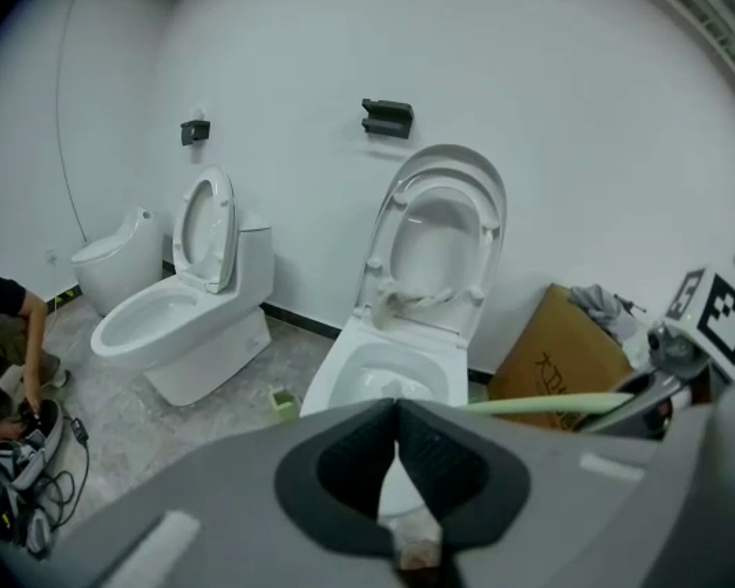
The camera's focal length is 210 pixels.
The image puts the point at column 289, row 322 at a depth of 120.3 centimeters.
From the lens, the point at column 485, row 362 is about 93.9 centimeters away.
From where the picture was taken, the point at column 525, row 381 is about 65.2 centimeters away.
